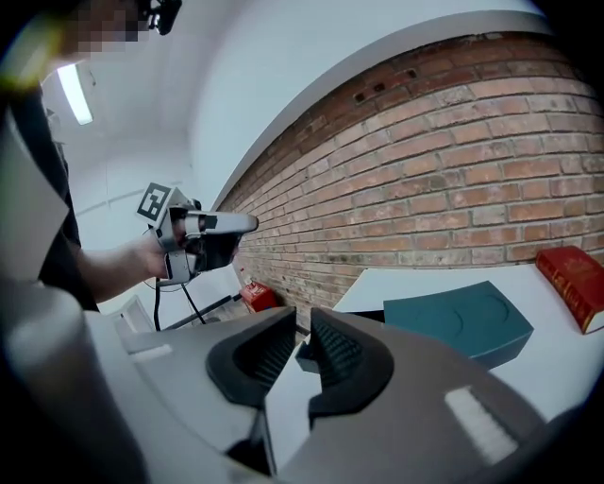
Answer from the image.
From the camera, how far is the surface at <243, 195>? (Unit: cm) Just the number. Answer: 109.8
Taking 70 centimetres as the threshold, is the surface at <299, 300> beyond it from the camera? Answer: yes
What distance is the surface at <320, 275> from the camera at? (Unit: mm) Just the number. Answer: 761
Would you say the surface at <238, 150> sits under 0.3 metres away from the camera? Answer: no
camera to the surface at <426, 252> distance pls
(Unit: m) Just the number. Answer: 0.379
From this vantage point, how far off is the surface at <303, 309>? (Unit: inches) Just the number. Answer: 39.9
